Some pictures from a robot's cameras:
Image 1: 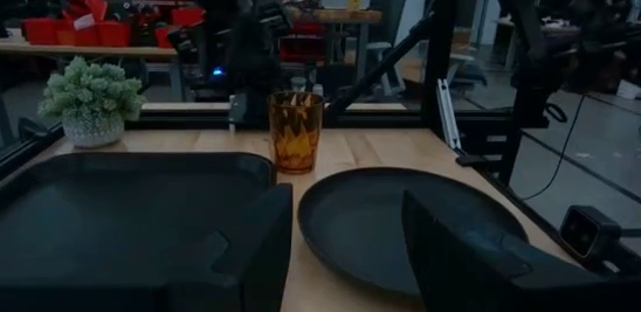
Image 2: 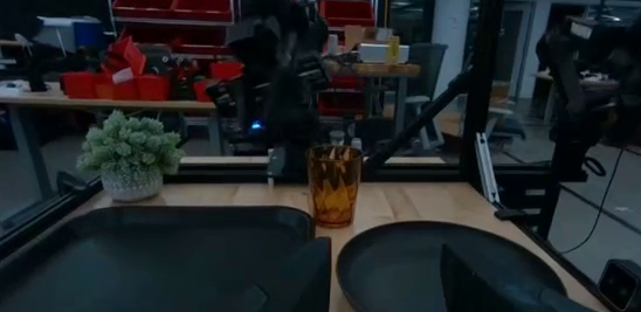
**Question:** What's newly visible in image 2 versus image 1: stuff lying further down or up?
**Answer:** up

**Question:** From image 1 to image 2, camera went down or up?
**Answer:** up

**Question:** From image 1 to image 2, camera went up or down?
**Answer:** up

